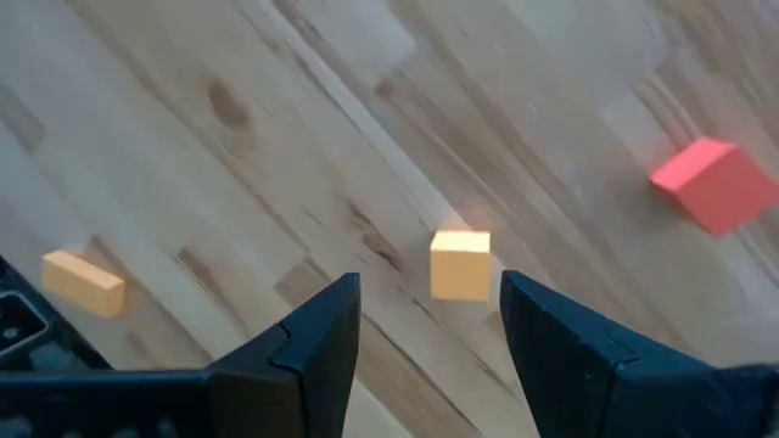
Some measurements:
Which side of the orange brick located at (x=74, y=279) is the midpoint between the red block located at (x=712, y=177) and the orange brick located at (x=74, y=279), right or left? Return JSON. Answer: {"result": "right"}
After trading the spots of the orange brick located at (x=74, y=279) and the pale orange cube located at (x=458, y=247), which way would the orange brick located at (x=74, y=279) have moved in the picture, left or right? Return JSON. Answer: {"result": "right"}
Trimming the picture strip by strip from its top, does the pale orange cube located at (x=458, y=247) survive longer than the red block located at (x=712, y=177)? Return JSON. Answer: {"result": "yes"}
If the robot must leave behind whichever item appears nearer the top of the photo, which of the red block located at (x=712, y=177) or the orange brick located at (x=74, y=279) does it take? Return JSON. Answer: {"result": "the orange brick"}
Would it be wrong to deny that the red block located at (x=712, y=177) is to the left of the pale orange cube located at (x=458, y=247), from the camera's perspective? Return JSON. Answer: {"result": "no"}
